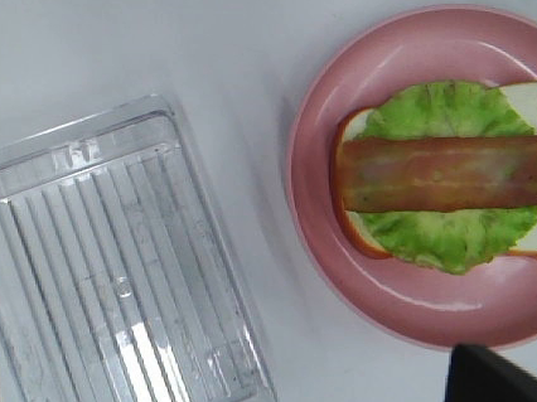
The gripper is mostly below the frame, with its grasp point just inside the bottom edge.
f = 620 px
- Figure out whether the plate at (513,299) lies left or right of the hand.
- Right, I think.
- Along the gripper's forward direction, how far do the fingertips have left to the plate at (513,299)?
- Close to 0.243 m.
